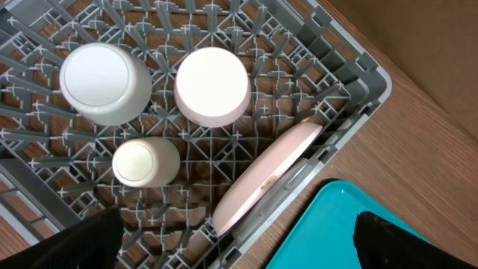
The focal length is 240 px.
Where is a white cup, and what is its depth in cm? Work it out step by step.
Position in the image: (105, 77)
Opposite edges: (85, 117), (124, 51)
Size in the image = √((124 - 85)² + (117 - 51)²) = 77 px
Actual size ≈ 10.2 cm
Depth = focal length · actual size / size in the image = 240 · 10.2 / 77 = 31.8 cm
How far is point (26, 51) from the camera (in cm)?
39.2
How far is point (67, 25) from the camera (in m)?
0.400
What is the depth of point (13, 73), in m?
0.377
